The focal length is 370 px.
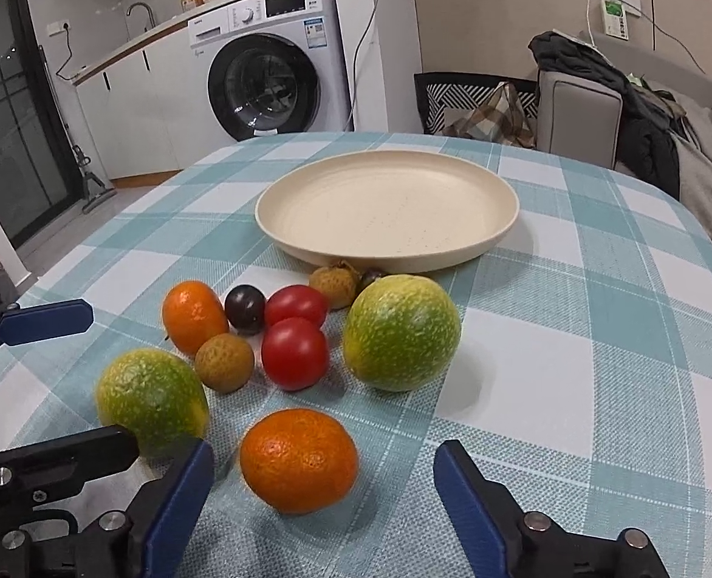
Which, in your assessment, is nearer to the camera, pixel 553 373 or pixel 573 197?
pixel 553 373

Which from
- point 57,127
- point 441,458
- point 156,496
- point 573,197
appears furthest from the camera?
point 57,127

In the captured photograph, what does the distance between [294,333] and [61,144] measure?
104.86 inches

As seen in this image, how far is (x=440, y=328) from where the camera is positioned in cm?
13.8

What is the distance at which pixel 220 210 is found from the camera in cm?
33.4

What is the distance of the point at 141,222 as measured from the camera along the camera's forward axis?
0.35 m

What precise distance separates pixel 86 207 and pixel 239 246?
2.42 metres

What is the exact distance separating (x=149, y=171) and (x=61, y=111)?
84.2 centimetres

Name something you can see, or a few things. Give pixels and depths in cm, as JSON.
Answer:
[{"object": "orange", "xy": [298, 459], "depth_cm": 10.1}]

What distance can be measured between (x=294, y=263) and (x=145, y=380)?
0.457ft

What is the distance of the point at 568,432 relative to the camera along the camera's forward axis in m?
0.13

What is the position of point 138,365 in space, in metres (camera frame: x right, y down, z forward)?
(-0.083, 0.027, 0.122)

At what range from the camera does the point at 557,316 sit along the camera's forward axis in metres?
0.19

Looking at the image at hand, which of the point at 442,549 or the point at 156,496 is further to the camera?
the point at 442,549

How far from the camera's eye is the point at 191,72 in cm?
143.0

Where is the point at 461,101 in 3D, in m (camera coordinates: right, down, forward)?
(0.478, -0.851, 1.471)

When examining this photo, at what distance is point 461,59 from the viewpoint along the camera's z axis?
2.10 m

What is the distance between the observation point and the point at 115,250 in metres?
0.31
